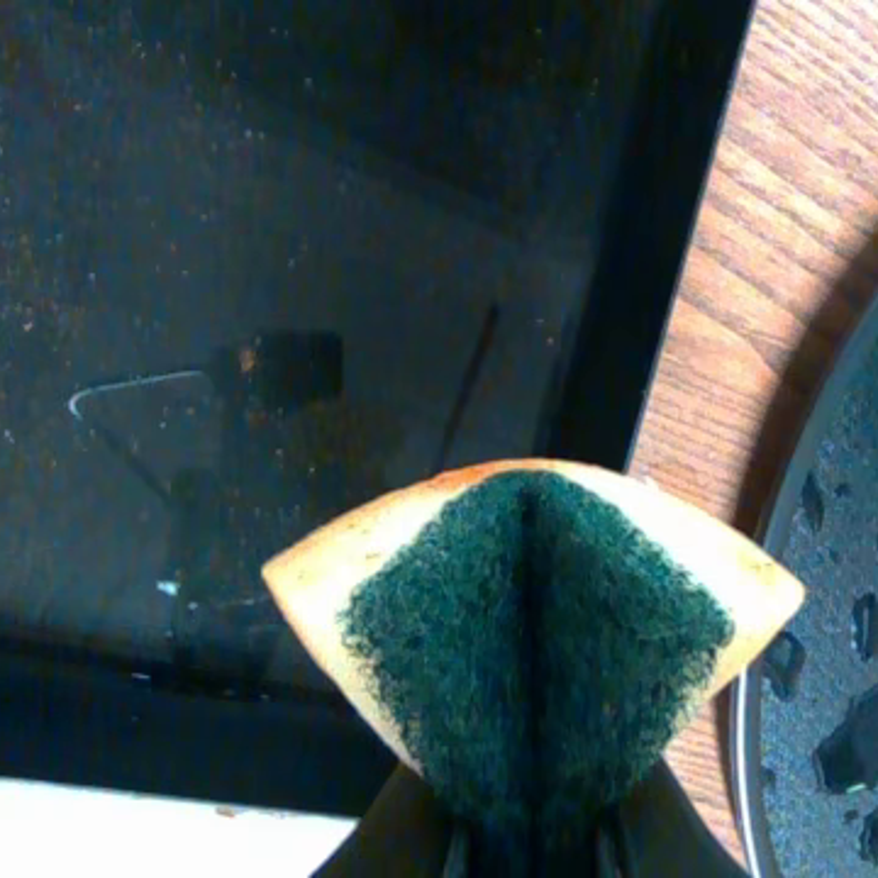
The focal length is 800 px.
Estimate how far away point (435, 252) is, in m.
0.205
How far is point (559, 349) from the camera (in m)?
0.216
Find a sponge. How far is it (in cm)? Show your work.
Position in the image: (530, 606)
Opposite edges: (389, 739), (636, 483)
Size in the image = √((636 − 389)² + (739 − 483)²) = 356 px
Actual size ≈ 3.5 cm
Distance from the camera = focal length × actual size / size in the image = 800 × 3.5 / 356 = 7.9 cm
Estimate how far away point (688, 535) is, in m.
0.081
